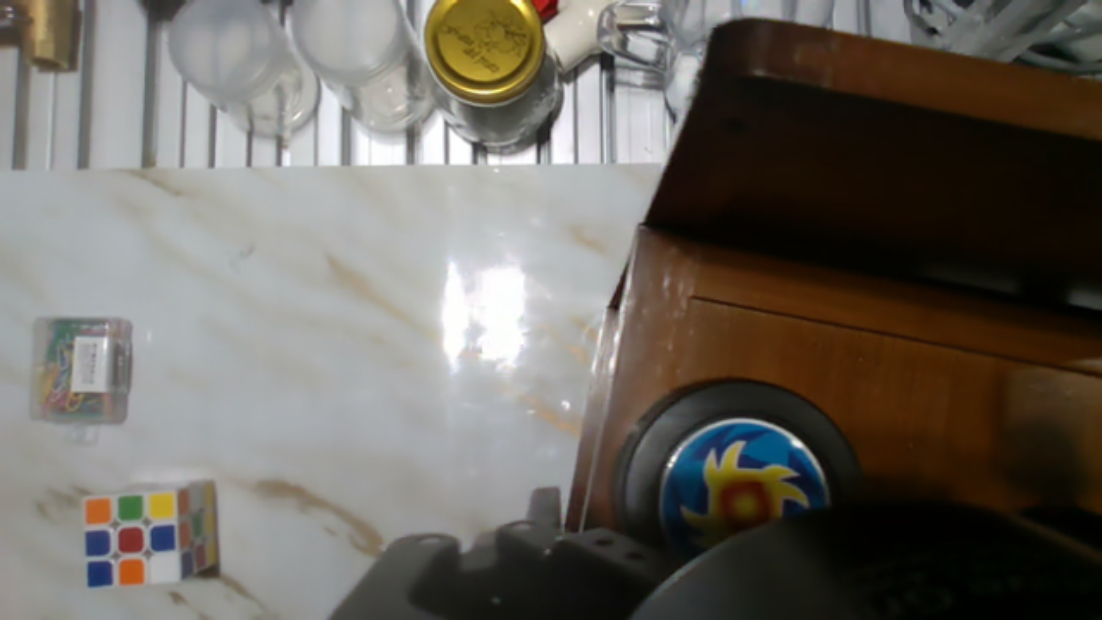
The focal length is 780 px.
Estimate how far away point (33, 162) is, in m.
0.539
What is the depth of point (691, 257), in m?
0.259
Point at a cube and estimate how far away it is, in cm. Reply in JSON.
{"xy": [150, 524], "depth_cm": 46.3}
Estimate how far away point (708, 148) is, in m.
0.176
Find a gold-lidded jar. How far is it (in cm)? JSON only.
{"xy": [491, 59], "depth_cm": 45.4}
